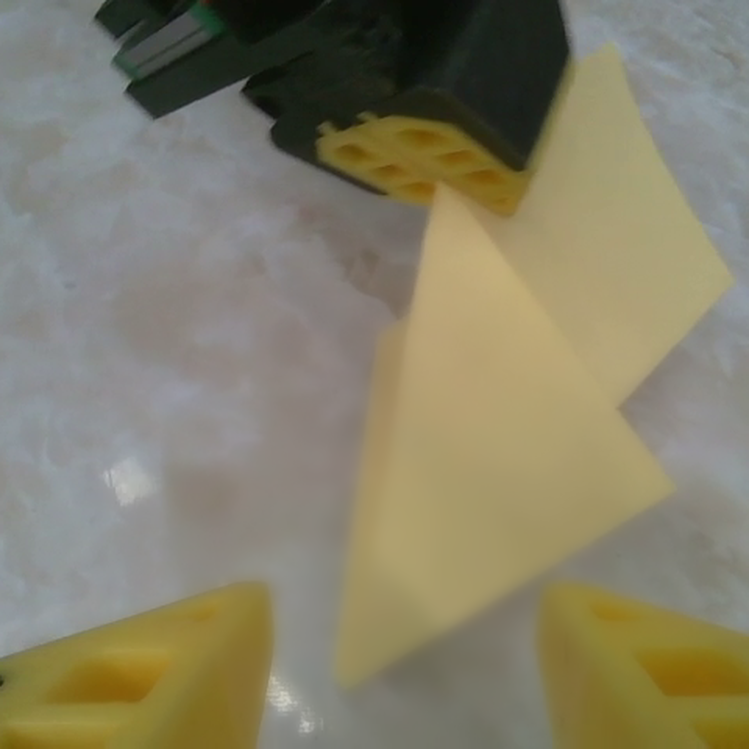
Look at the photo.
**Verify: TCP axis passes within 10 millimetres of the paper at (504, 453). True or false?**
False

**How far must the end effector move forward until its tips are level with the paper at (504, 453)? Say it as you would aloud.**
Fifty-three millimetres

